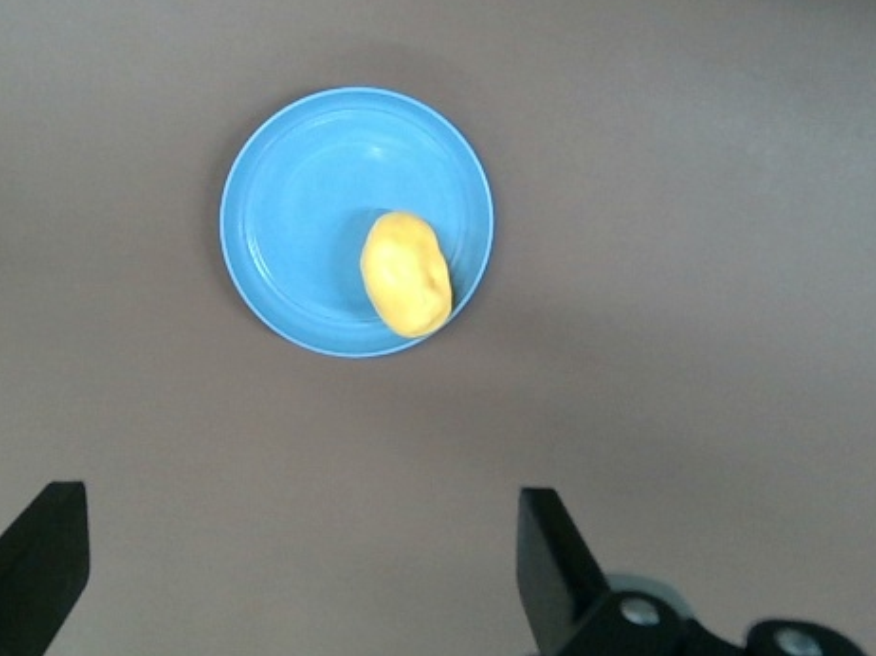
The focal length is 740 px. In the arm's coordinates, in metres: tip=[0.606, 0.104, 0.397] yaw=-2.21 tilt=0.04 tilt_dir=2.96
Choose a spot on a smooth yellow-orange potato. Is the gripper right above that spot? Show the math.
Smooth yellow-orange potato: pixel (404, 272)
Where the gripper would land: (329, 238)
Gap right in the picture: about 0.052 m
Gap up in the picture: about -0.016 m
Picture right, in the arm's axes = (cos(yaw), sin(yaw)) = (cos(-2.21), sin(-2.21)) = (-0.597, -0.803)
Picture up, in the arm's axes = (-sin(yaw), cos(yaw)) = (0.803, -0.597)
Move = gap right * picture right + gap up * picture up = 0.052 * (-0.597, -0.803) + (-0.016) * (0.803, -0.597) = (-0.044, -0.032) m
Goal = tip + move = (0.606, 0.104) + (-0.044, -0.032) = (0.562, 0.072) m
Length of the move = sqrt((-0.044)^2 + (-0.032)^2) = 0.054 m
Lined up (within 0.02 m)? 0.054 >= 0.02, so no
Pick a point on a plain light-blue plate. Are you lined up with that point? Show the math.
Plain light-blue plate: pixel (349, 156)
Where the gripper would land: (329, 238)
Gap right in the picture: about 0.015 m
Gap up in the picture: about 0.061 m
Picture right, in the arm's axes = (cos(yaw), sin(yaw)) = (cos(-2.21), sin(-2.21)) = (-0.597, -0.803)
Picture up, in the arm's axes = (-sin(yaw), cos(yaw)) = (0.803, -0.597)
Move = gap right * picture right + gap up * picture up = 0.015 * (-0.597, -0.803) + 0.061 * (0.803, -0.597) = (0.040, -0.048) m
Goal = tip + move = (0.606, 0.104) + (0.040, -0.048) = (0.646, 0.056) m
Length of the move = sqrt(0.040^2 + (-0.048)^2) = 0.062 m
Lined up (within 0.02 m)? 0.062 >= 0.02, so no
